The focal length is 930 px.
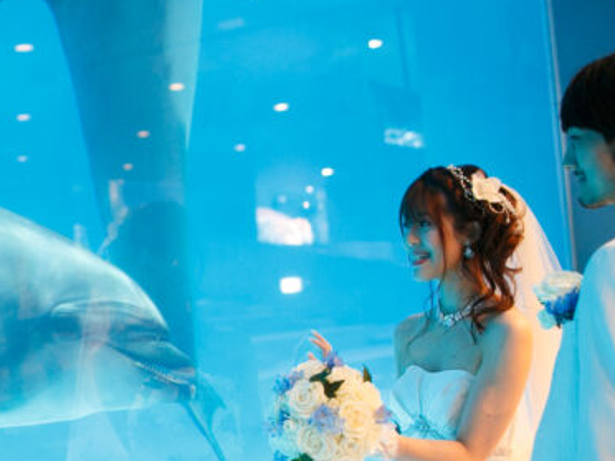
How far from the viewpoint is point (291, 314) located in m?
4.33

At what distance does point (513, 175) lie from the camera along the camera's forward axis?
7.64m

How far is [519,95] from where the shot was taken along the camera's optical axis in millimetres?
7806

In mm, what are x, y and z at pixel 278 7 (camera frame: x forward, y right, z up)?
(4620, -153, 1081)

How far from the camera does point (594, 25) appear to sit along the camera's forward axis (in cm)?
880

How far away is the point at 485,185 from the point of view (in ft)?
8.88

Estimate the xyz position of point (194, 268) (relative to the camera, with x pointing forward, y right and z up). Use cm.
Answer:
(374, -46, -15)

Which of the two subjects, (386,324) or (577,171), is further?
(386,324)

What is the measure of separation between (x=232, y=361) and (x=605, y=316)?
230 centimetres

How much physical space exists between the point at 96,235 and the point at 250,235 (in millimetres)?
948

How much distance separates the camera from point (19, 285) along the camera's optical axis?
3.11 meters

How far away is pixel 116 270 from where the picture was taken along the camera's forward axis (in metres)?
3.39

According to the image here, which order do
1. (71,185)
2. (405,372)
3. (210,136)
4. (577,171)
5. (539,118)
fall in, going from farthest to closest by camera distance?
(539,118) → (210,136) → (71,185) → (405,372) → (577,171)

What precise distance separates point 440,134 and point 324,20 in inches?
50.3

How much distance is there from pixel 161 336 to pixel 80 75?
104cm

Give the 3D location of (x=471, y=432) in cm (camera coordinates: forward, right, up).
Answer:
(252, 43, -54)

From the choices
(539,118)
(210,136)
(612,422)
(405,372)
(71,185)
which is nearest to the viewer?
(612,422)

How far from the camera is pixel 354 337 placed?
4.55 metres

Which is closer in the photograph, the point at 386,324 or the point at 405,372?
the point at 405,372

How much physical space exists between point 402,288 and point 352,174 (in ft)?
2.17

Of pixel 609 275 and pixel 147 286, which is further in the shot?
pixel 147 286

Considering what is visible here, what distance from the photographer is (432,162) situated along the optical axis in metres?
5.47

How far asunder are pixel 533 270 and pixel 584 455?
1451 millimetres
